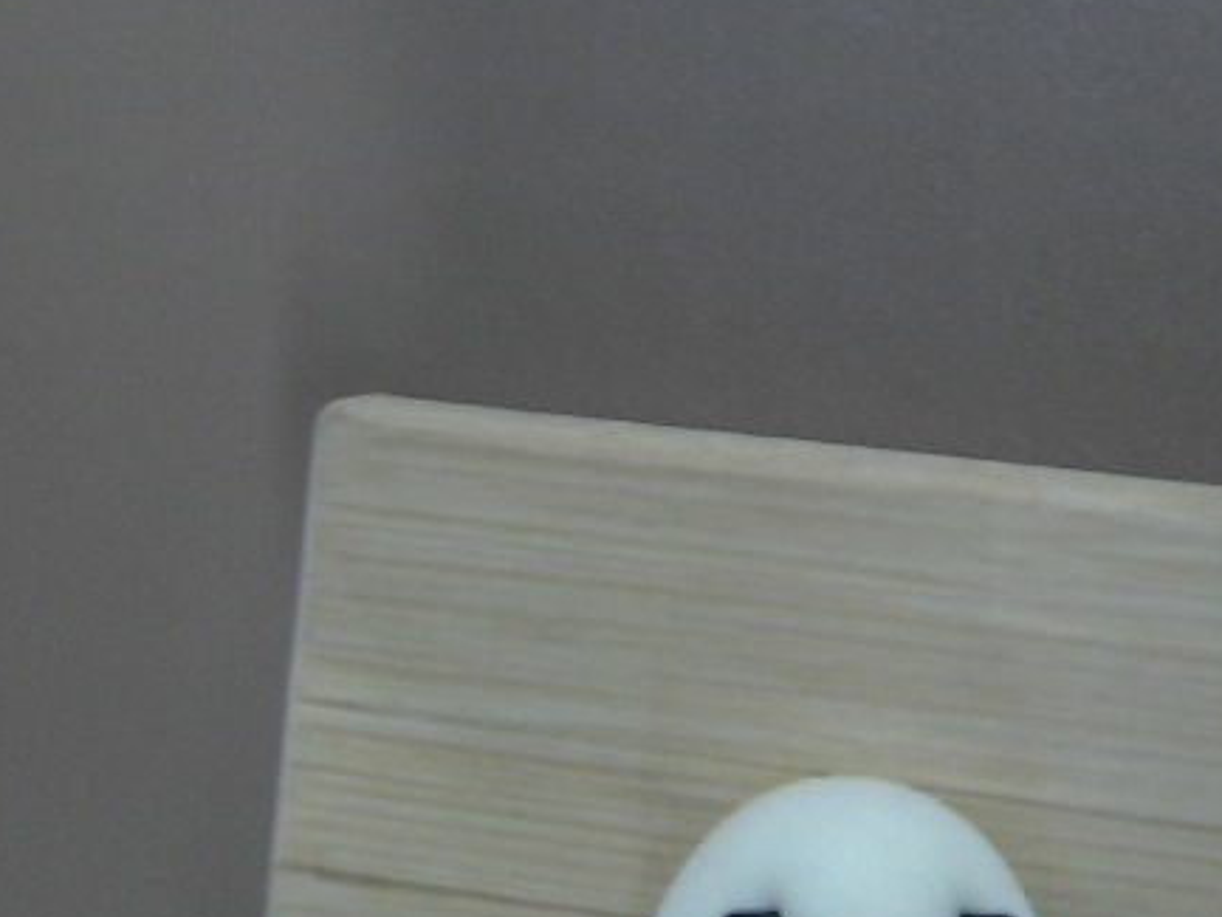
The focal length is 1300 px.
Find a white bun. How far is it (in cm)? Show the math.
Pixel: (850, 845)
Edges: (681, 866), (1008, 866)
Size in the image = 1008 - 681 = 327 px
Physical size ≈ 4.1 cm
Distance = focal length * physical size / size in the image = 1300 * 4.1 / 327 = 16.3 cm
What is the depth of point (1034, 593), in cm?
17.2
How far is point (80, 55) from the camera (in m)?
0.205
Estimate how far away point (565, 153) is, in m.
0.198
